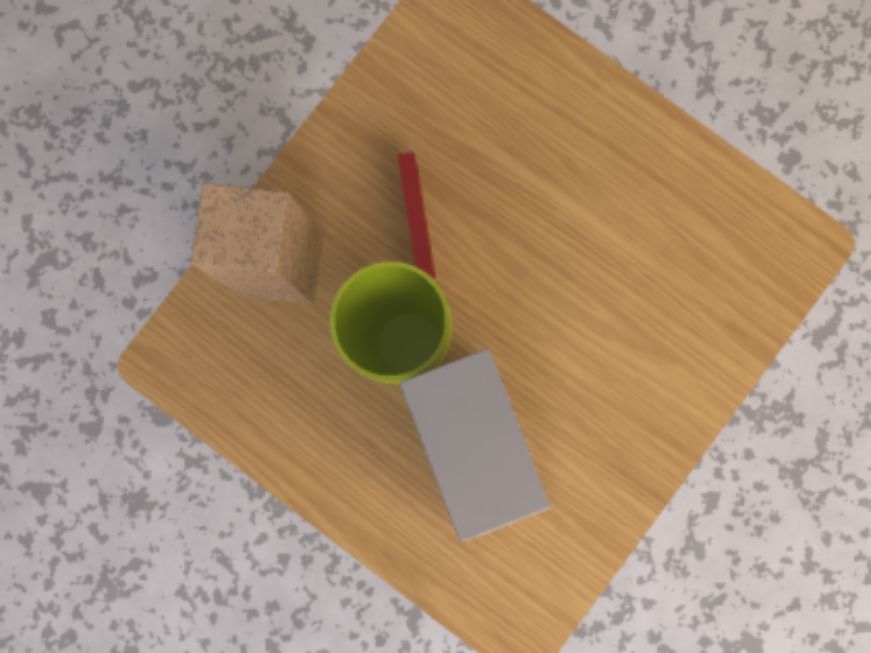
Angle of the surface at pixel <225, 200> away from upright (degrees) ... 90
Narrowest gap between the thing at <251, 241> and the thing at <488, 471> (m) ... 0.12
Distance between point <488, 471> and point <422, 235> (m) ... 0.26
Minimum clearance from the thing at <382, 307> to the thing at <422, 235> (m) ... 0.02
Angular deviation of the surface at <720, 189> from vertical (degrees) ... 90
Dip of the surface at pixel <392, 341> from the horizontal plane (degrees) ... 1
